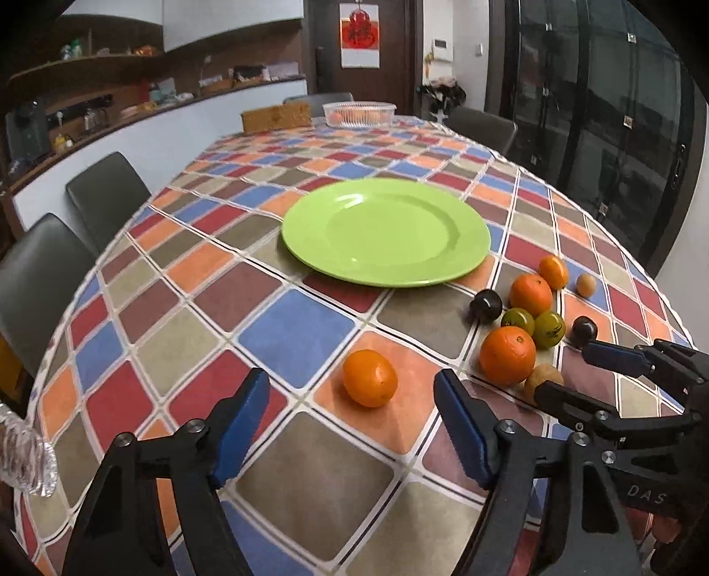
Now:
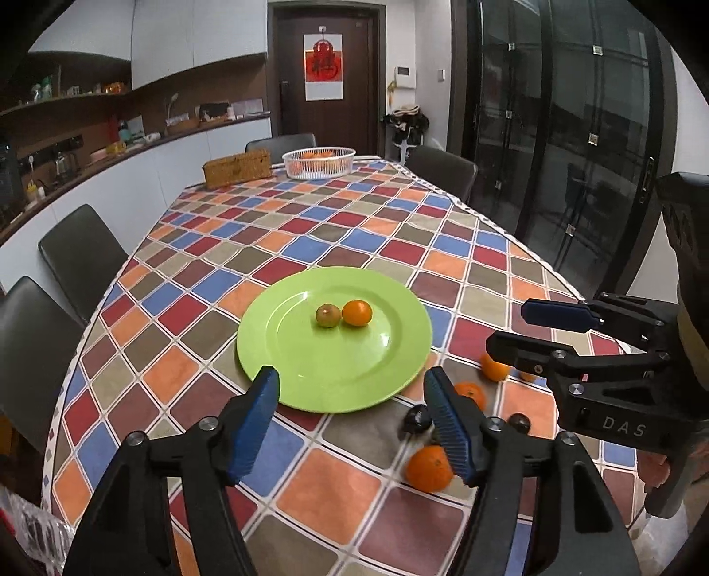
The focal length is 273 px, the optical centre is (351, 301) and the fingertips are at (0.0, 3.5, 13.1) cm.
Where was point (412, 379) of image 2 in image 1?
[473, 268]
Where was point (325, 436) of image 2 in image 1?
[380, 318]
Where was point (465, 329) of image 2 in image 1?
[517, 244]
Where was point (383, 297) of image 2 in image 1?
[437, 205]
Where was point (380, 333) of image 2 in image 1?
[436, 232]
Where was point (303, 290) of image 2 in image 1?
[354, 194]
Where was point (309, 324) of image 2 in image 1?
[360, 219]
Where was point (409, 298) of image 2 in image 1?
[464, 208]
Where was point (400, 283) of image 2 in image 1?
[454, 197]
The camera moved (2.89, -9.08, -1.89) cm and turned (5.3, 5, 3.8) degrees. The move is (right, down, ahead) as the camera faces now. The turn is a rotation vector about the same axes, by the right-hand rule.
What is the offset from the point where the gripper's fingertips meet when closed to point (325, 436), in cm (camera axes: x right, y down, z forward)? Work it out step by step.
In image 1: (380, 318)
Lens distortion: too large to triangulate
Depth by eye ≈ 22.5 cm
Right of the camera ≈ -2.4 cm
Down from the camera ≈ 12.3 cm
From the fingertips = (right, down, depth) - fingertips = (-2.4, 12.3, 22.5) - (0.0, 3.5, 13.1) = (-2.4, 8.8, 9.4) cm
Is that point where the fingertips would close? no
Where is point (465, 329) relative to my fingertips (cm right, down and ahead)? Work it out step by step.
In image 1: (517, 244)
Lens distortion: too large to triangulate
Depth by eye ≈ 32.4 cm
Right of the camera ≈ 14.4 cm
Down from the camera ≈ 3.6 cm
From the fingertips = (right, down, depth) - fingertips = (14.4, 3.6, 32.4) - (0.0, 3.5, 13.1) = (14.4, 0.1, 19.3) cm
Is that point where the fingertips would close? no
